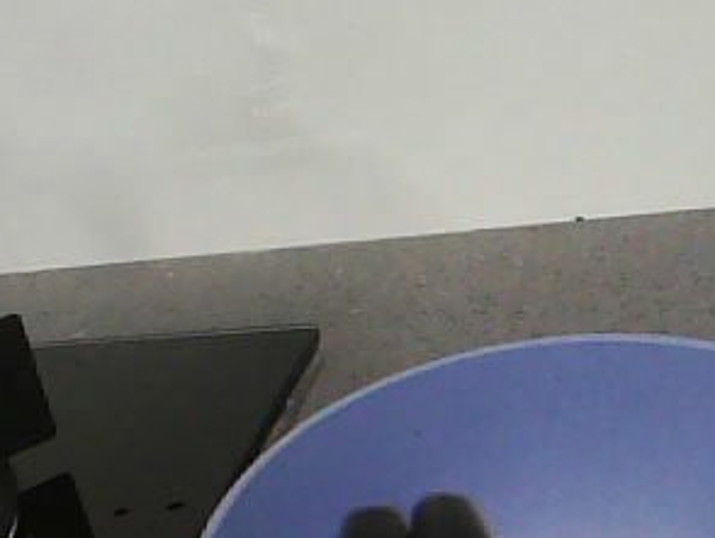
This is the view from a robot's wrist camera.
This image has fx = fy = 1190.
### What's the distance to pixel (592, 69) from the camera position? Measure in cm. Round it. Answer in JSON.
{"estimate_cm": 55}

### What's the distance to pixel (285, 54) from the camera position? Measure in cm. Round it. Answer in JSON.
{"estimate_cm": 57}

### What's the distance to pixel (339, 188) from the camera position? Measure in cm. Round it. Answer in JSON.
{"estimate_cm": 59}

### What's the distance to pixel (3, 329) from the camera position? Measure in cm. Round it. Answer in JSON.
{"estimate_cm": 41}

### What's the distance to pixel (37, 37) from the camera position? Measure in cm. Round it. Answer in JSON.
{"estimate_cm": 59}

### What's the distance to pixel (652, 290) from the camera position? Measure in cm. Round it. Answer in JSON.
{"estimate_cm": 48}

